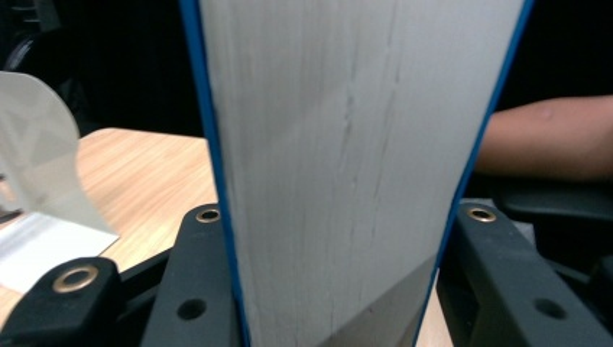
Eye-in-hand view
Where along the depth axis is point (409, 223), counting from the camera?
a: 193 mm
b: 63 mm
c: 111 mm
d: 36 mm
b

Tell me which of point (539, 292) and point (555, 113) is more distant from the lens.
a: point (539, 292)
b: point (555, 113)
b

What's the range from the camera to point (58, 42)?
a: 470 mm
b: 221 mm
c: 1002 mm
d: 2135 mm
c

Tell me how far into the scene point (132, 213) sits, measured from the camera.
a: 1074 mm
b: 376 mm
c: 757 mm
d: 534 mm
b

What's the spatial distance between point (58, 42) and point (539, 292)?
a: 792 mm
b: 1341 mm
b

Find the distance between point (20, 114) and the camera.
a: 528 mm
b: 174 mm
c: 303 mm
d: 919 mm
c

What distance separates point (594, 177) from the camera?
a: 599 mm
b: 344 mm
b

